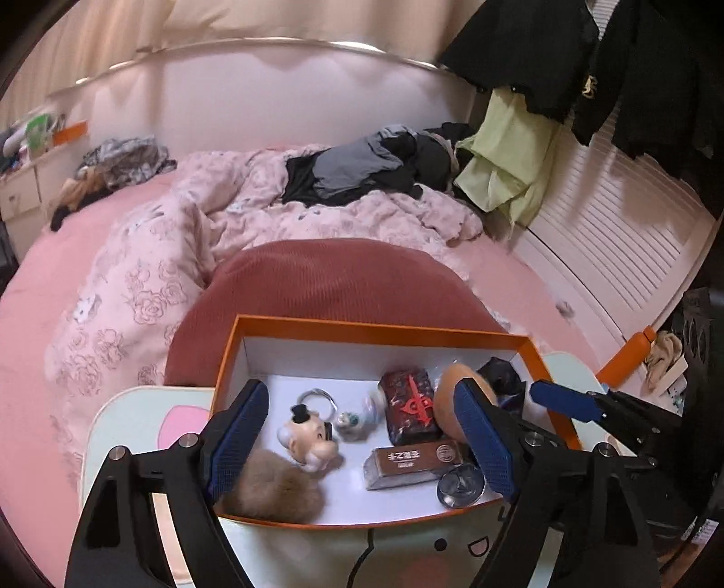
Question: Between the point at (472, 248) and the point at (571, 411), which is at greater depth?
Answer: It's the point at (472, 248).

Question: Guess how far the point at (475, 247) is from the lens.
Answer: It's about 830 mm away.

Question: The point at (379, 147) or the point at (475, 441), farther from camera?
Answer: I'd go with the point at (379, 147).

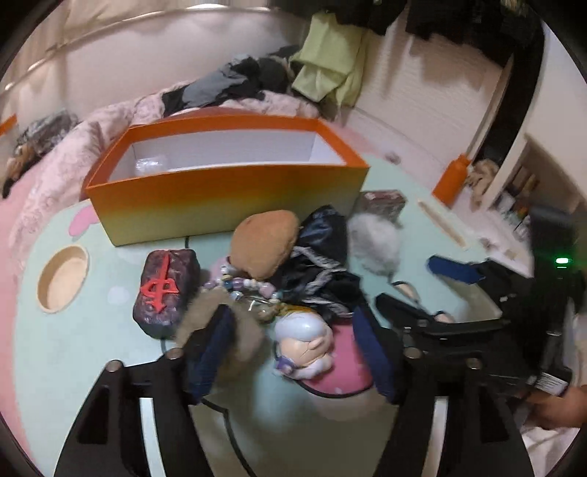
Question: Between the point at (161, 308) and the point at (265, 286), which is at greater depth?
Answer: It's the point at (265, 286).

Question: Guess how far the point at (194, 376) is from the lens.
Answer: It's about 65 mm away.

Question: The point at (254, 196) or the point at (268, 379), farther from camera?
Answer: I'd go with the point at (254, 196).

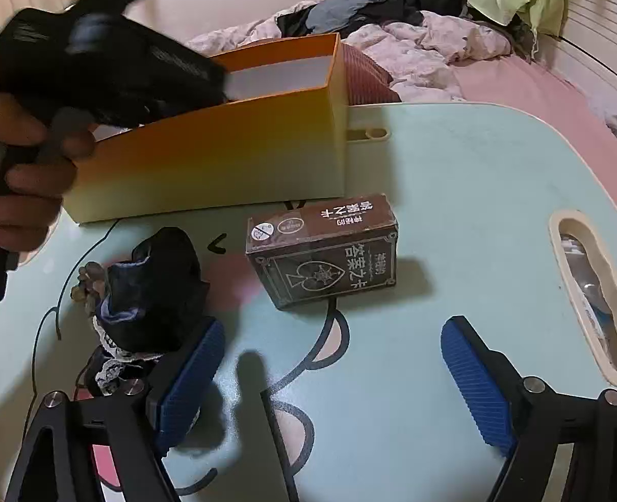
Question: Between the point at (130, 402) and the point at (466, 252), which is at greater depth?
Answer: It's the point at (466, 252).

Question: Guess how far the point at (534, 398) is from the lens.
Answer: It's about 59 mm away.

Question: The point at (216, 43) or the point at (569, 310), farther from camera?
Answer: I'd go with the point at (216, 43).

